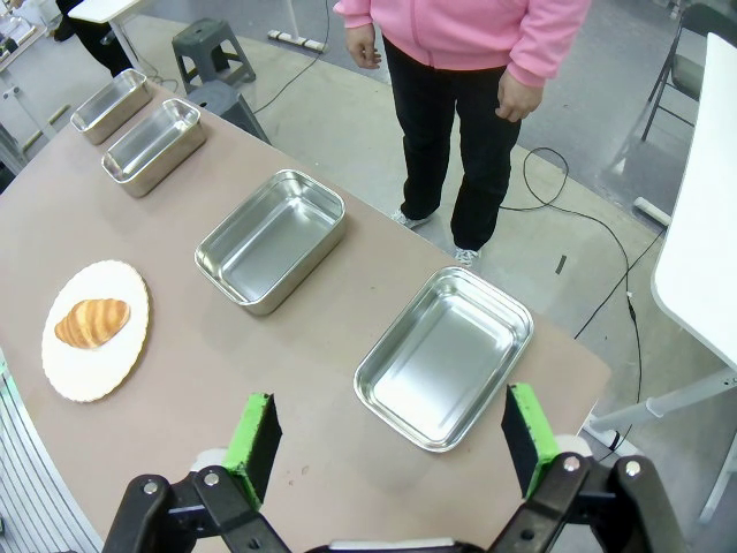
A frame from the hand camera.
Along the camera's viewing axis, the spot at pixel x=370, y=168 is 179.5 cm out.
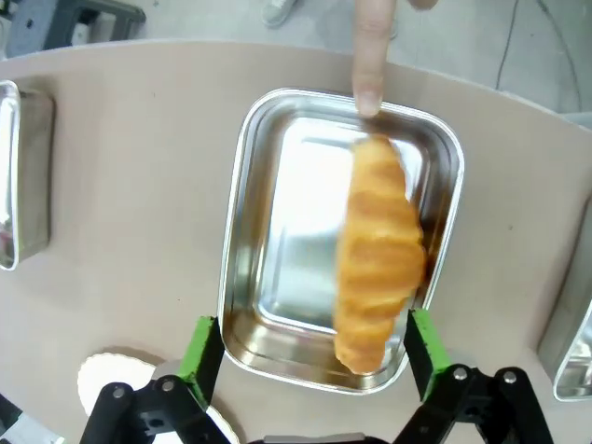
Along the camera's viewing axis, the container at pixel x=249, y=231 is 22.8 cm out.
